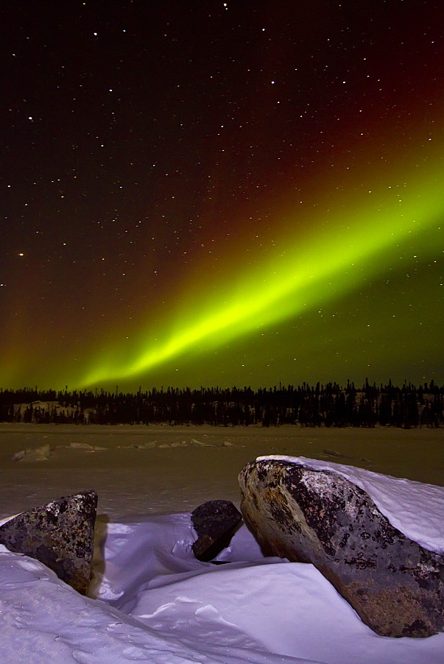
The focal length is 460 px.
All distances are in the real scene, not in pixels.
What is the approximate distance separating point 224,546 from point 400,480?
6.71 ft

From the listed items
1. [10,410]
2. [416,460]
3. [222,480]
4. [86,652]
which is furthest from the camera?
[10,410]

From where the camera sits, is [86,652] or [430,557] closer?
[86,652]

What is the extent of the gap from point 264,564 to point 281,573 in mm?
235

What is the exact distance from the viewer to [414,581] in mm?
3445

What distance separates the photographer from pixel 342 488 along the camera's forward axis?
3740mm

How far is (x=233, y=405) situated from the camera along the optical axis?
53.7 meters

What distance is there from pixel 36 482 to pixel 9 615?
648 cm

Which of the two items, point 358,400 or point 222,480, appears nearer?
point 222,480

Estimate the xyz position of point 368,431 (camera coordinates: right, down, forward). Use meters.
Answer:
(8.76, 5.97, 27.94)

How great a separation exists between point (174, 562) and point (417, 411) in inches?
1701

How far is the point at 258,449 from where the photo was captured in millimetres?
14911

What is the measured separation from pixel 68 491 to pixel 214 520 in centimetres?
339

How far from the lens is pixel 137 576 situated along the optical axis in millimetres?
4225

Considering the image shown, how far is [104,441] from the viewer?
1780cm

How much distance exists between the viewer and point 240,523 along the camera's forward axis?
542 centimetres

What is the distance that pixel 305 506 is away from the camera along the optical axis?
3.76 meters

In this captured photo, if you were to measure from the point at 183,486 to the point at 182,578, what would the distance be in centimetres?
457

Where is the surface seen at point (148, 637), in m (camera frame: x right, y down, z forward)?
(-0.37, 1.52, 2.31)

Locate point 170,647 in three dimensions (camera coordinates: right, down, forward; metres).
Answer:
(-0.25, 1.53, 2.26)

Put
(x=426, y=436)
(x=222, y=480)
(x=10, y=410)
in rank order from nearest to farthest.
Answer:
(x=222, y=480) < (x=426, y=436) < (x=10, y=410)

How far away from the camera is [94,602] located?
274cm
